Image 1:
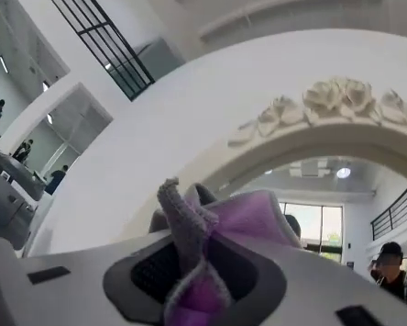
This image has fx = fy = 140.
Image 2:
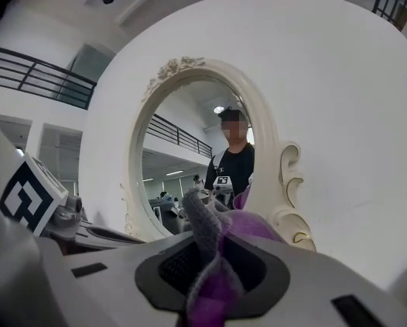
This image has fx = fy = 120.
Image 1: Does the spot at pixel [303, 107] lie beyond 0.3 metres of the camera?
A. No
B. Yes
A
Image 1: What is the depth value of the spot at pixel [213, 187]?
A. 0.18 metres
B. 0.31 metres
A
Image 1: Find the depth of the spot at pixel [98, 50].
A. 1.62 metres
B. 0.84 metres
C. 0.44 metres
A
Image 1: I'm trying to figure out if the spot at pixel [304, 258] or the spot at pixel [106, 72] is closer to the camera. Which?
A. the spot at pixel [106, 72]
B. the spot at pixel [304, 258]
B
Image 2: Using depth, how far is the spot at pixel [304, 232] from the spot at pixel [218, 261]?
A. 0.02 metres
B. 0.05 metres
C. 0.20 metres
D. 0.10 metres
C
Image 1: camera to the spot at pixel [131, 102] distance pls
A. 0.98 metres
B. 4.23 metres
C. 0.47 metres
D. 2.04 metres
D
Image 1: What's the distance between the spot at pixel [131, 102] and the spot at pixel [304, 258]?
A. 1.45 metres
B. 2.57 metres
B
